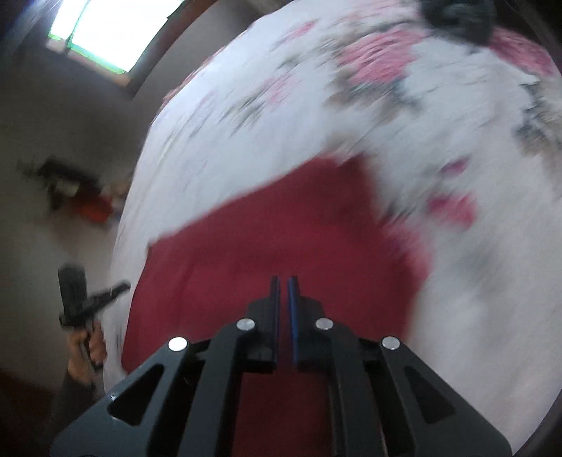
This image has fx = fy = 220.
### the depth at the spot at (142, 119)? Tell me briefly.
Close to 168.6 cm.

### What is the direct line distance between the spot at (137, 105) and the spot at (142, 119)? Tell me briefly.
~19.1 cm

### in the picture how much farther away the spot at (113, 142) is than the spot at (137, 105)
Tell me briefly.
Approximately 38.3 cm.

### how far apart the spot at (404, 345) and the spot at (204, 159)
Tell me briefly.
42.5 cm

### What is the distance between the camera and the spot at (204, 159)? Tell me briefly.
Somewhere near 39.3 cm.

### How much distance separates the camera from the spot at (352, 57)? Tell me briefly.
20.3 cm, roughly.

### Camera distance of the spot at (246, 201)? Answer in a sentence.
I'd estimate 23.8 cm.

